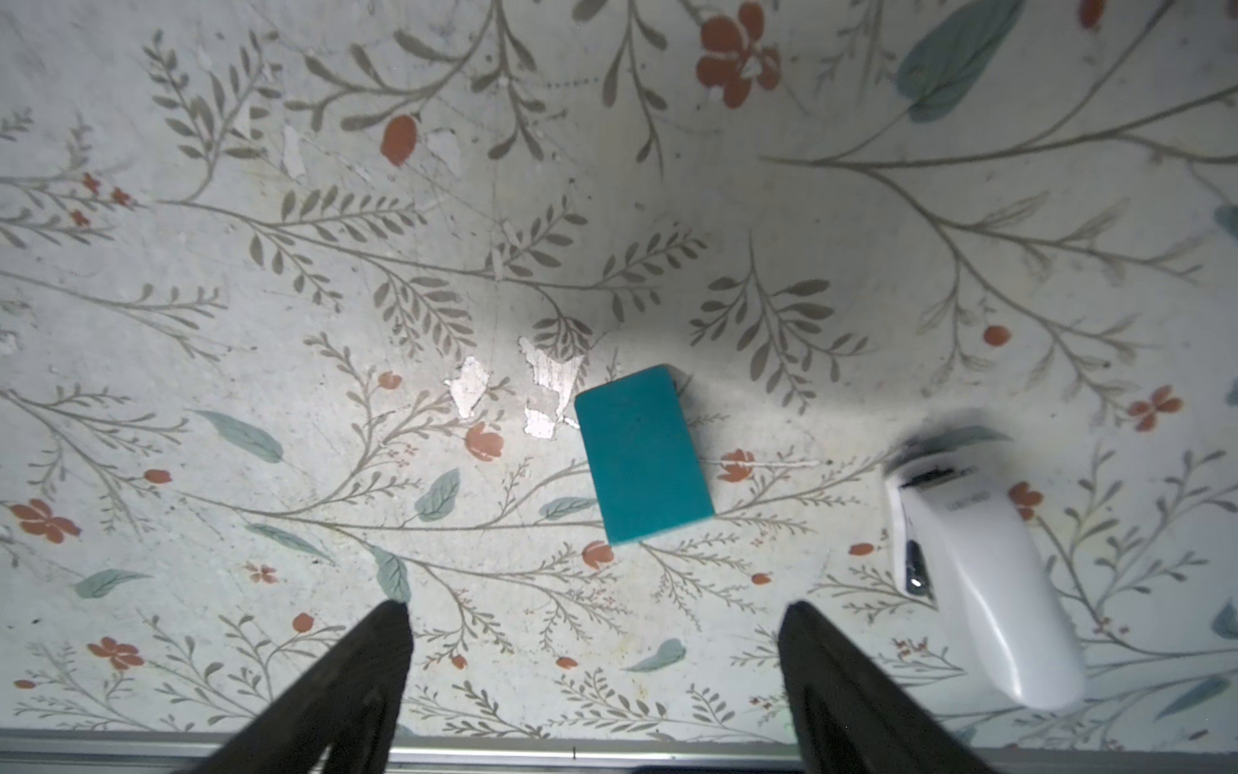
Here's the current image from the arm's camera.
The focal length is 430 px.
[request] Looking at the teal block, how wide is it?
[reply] It measures about 3 centimetres.
